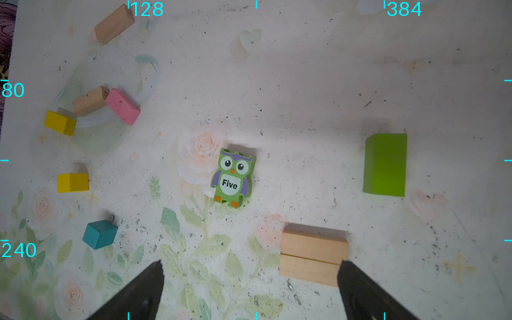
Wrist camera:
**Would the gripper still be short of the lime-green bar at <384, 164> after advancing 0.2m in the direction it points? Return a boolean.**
false

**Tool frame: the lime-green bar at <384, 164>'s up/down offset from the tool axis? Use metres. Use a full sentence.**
Seen from the wrist camera, the lime-green bar at <384, 164> sits off the gripper axis vertically, at 0.008m up.

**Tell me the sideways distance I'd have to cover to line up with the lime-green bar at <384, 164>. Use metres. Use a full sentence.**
The left/right displacement of the lime-green bar at <384, 164> relative to the tool tip is 0.140m to the right.

